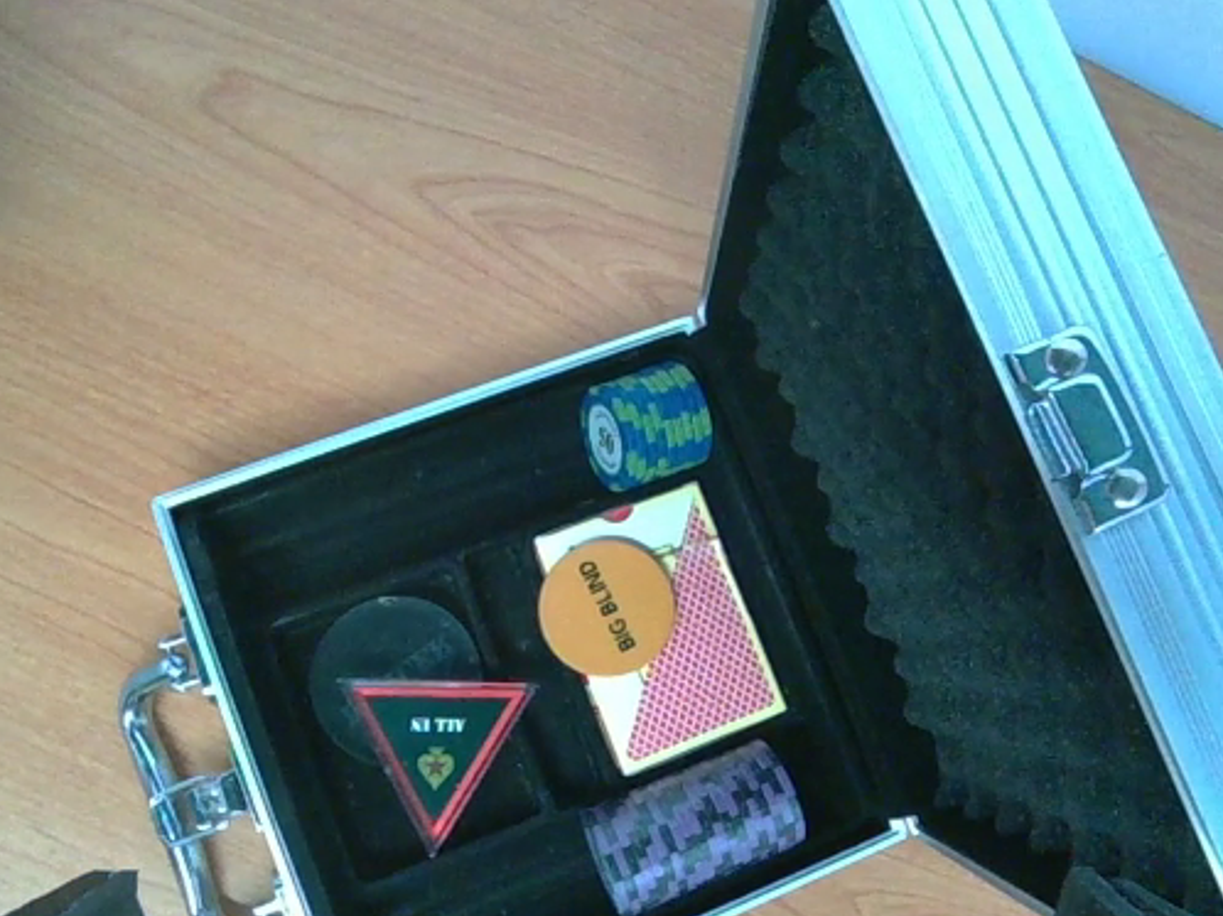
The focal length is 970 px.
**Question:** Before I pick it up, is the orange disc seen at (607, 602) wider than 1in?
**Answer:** yes

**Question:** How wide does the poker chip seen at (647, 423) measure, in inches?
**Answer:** Something like 1.9in.

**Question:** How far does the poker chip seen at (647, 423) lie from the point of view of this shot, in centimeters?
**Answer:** Estimated at 34.1cm.

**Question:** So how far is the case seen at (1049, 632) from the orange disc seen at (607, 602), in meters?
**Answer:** Just about 0.167m.

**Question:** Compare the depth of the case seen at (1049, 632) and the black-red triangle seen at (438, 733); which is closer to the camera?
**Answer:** The case is nearer.

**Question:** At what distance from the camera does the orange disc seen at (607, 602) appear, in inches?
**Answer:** 13.6in from the camera.

